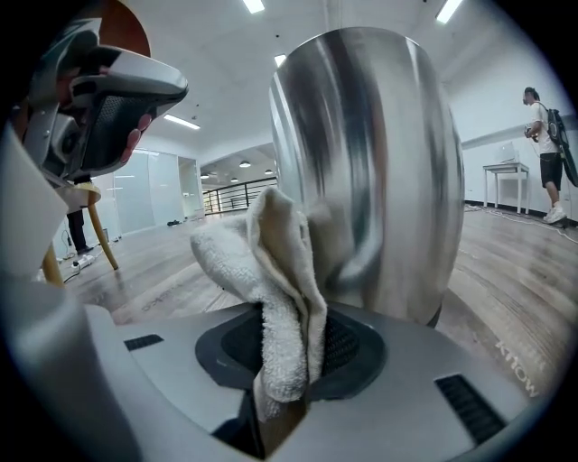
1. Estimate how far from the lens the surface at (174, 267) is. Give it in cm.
37.2 centimeters
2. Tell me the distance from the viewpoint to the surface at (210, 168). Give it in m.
4.924 meters
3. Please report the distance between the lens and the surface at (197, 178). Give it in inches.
177.8 inches
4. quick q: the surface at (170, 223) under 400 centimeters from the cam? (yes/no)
yes
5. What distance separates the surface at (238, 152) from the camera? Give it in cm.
430.7 centimeters
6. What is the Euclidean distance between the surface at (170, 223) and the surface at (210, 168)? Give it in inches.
132.5 inches
